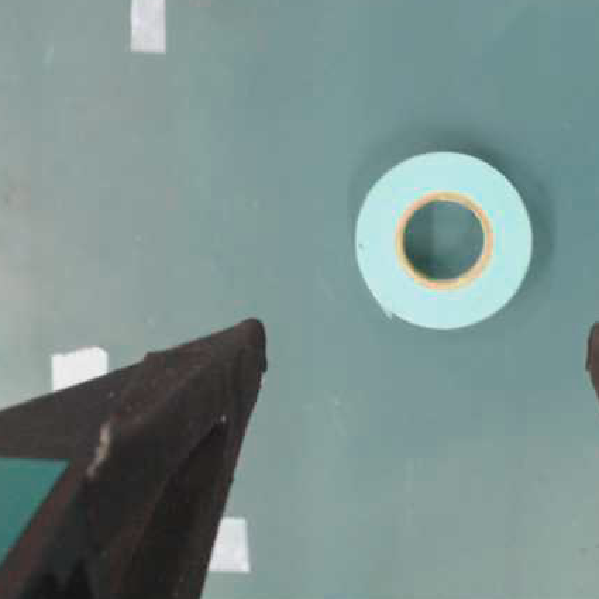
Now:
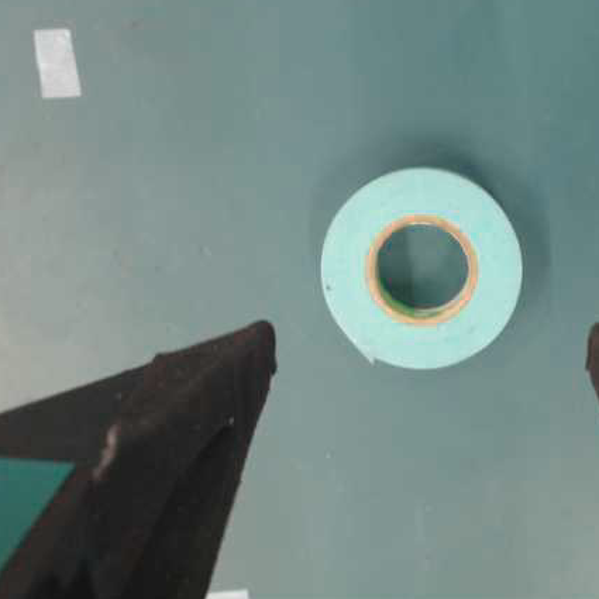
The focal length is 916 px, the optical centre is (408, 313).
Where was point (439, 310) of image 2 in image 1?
[454, 278]
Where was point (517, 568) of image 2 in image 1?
[493, 521]
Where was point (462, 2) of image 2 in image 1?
[506, 15]
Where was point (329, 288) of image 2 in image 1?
[361, 246]
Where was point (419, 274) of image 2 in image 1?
[440, 243]
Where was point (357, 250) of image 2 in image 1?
[390, 215]
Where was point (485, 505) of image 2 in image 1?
[471, 460]
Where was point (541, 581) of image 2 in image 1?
[513, 535]
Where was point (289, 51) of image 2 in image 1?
[352, 38]
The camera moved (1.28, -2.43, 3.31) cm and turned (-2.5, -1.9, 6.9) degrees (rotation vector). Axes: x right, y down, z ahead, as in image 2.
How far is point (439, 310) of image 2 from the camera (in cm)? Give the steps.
Same point in image 1: (454, 278)
Lens distortion: small
Without the rotation = (454, 278) rotated by (2.5, 1.9, -6.9) degrees = (478, 231)
Shift in y = 231 − 310 = -79 px
Pixels from centre = 231 − 313 = -82 px
Depth = (focal length × move down − pixels from centre × move ahead) ÷ shift = (916 × (-2.43) − (-82) × 3.31) ÷ (-79) = (-2225.88 − (-271.42)) ÷ (-79) = -1954.46 ÷ (-79) = 24.7 cm
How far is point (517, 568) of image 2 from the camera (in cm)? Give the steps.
Same point in image 1: (493, 521)
Lens distortion: small
Without the rotation = (493, 521) rotated by (2.5, 1.9, -6.9) degrees = (545, 467)
Shift in y = 467 − 568 = -101 px
Pixels from centre = 467 − 313 = 154 px
Depth = (focal length × move down − pixels from centre × move ahead) ÷ shift = (916 × (-2.43) − 154 × 3.31) ÷ (-101) = (-2225.88 − 509.74) ÷ (-101) = -2735.62 ÷ (-101) = 27.1 cm
